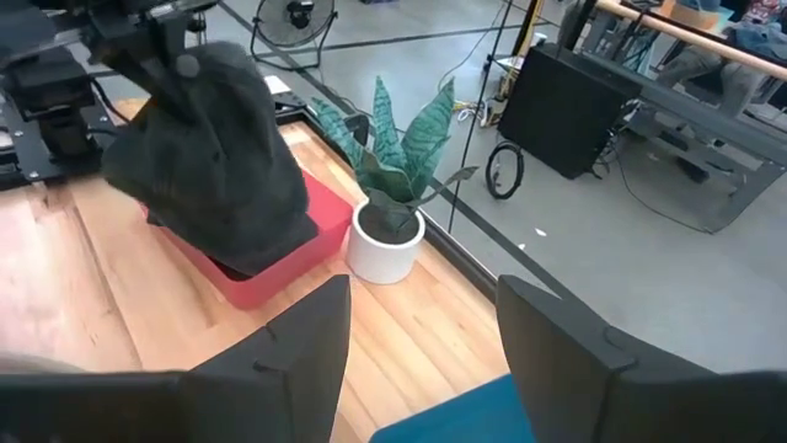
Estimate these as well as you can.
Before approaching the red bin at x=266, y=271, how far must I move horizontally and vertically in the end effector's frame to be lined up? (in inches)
5.8 in to the left, then 5.8 in down
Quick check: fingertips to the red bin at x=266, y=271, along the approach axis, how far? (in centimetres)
29.7 cm
